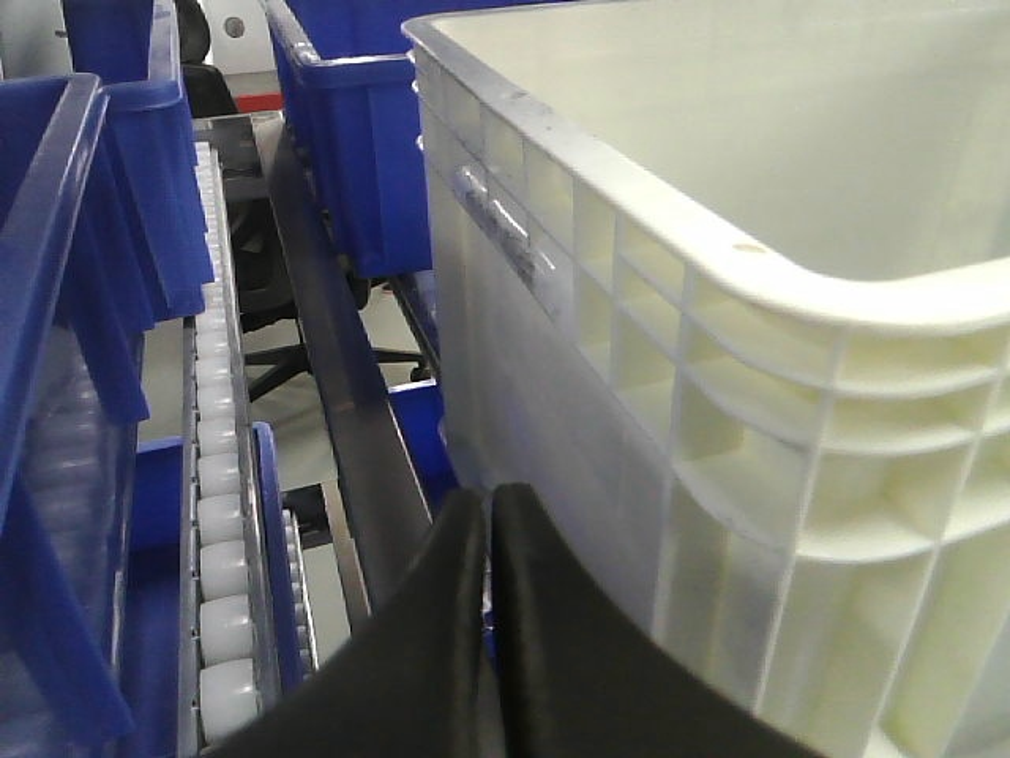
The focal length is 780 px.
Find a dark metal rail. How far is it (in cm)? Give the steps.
Position in the image: (340, 428)
Edge pixels: (313, 375), (374, 358)
Span in pixels = √((374 − 313)² + (375 − 358)²) = 63 px
Actual span ≈ 3.8 cm
Distance = focal length × actual span / span in pixels = 780 × 3.8 / 63 = 47.0 cm
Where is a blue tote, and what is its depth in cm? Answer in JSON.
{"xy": [71, 316], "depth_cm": 37.5}
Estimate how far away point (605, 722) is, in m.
0.063
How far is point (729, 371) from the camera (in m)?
0.148
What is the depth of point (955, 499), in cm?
13.6
